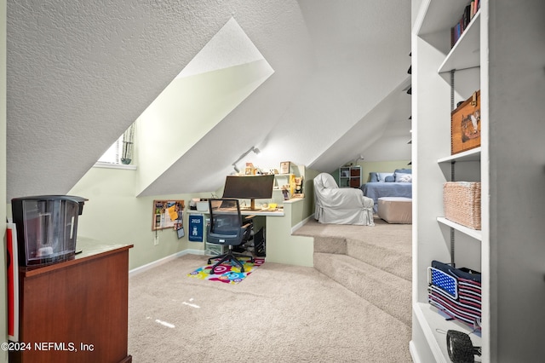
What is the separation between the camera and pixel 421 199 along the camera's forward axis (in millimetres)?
1416

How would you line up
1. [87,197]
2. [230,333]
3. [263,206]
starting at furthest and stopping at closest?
[263,206]
[87,197]
[230,333]

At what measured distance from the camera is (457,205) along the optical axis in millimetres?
1173

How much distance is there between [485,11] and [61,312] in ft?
6.52

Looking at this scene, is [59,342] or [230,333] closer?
[59,342]

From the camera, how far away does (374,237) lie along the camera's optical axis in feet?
9.96

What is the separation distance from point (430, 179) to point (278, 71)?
1.72m

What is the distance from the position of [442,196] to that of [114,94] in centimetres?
212

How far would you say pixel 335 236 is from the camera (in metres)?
3.15

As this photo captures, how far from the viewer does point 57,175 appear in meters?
1.75

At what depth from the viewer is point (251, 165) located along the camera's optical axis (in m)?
4.14

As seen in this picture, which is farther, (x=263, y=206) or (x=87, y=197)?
(x=263, y=206)

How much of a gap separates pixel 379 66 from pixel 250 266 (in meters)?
2.96

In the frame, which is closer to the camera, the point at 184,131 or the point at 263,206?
the point at 184,131

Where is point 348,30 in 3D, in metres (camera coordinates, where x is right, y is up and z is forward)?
(0.69, 1.37, 2.13)

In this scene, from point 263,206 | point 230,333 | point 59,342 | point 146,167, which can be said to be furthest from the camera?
point 263,206

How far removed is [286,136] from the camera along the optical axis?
12.5 ft

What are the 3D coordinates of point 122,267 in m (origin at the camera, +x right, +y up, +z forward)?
(-0.86, -0.50, 1.35)

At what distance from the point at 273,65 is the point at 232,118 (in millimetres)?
700

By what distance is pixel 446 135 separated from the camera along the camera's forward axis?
1.39m

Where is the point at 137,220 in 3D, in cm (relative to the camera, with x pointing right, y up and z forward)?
(-167, -48, 291)

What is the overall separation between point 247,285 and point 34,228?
6.59 feet

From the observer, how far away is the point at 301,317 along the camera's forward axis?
1985 millimetres
